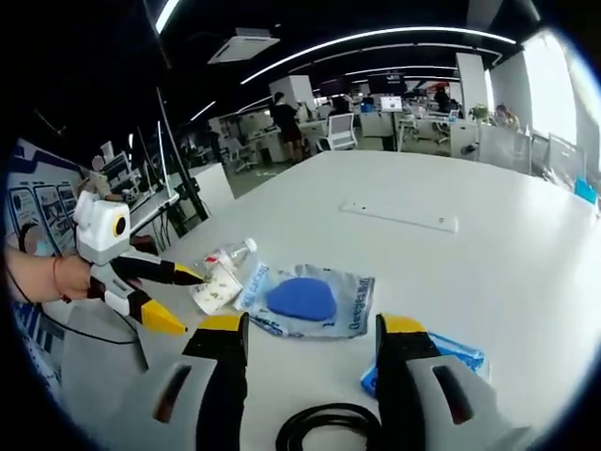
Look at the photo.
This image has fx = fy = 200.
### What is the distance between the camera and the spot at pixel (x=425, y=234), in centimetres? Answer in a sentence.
Looking through the camera, the spot at pixel (x=425, y=234) is about 35.7 centimetres away.

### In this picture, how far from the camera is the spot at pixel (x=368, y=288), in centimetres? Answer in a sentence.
From where the picture was taken, the spot at pixel (x=368, y=288) is about 26.9 centimetres away.

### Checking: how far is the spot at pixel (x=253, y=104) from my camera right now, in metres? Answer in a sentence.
The range from the camera to the spot at pixel (x=253, y=104) is 4.936 metres.

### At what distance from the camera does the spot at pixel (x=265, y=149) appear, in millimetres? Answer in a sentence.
The camera sees the spot at pixel (x=265, y=149) at a depth of 4361 millimetres.

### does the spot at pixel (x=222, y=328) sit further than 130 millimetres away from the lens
no

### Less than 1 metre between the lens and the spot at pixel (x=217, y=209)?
no

